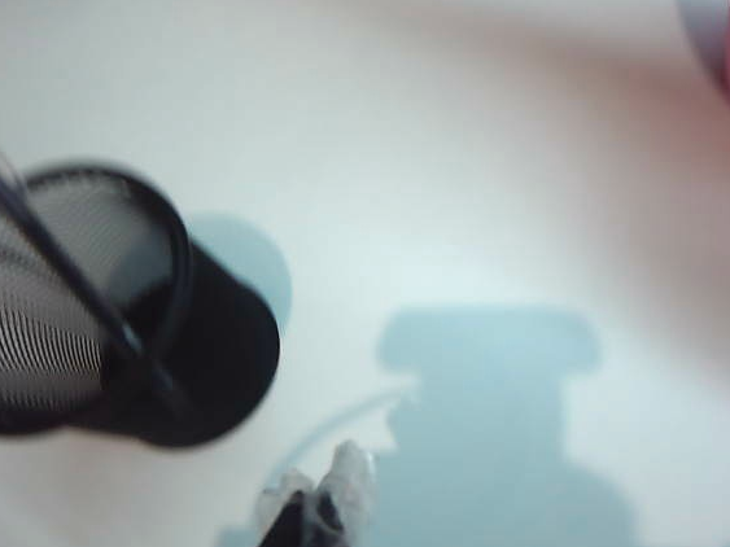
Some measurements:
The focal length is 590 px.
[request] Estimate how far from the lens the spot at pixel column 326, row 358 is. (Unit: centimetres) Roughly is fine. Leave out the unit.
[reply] 25
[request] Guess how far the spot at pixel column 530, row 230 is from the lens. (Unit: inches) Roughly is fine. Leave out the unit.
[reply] 10
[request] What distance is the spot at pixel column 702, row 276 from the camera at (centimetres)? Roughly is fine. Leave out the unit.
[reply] 24
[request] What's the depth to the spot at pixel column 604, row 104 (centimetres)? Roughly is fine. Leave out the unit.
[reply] 27
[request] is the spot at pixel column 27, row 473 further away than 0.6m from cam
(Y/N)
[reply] N
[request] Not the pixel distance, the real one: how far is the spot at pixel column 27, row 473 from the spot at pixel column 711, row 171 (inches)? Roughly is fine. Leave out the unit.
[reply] 13
